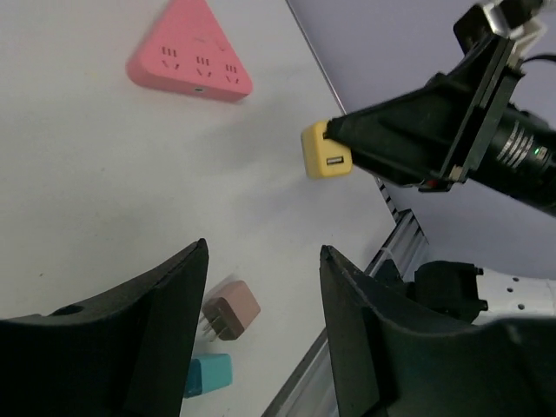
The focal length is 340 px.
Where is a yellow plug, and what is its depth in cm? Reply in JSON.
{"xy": [327, 156], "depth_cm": 23.9}
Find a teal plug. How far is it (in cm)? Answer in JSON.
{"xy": [209, 373], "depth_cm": 27.1}
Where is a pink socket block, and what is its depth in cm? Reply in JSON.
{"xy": [186, 56], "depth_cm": 36.3}
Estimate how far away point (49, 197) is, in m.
0.263
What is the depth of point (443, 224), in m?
0.722
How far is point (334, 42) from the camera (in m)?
0.690
